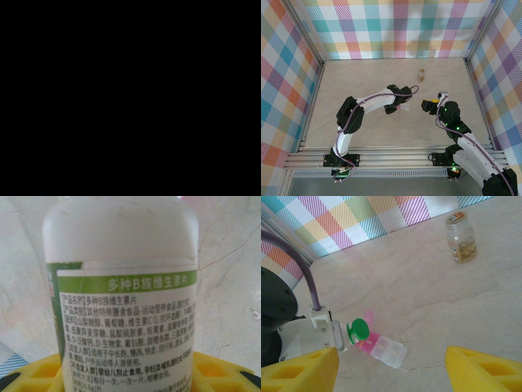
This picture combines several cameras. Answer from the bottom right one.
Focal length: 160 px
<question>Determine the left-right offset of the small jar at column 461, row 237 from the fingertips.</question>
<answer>13.5 centimeters right</answer>
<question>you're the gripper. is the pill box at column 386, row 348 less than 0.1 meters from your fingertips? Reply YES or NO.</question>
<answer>NO</answer>
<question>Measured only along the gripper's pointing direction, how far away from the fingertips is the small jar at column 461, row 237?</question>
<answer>25.4 centimeters</answer>
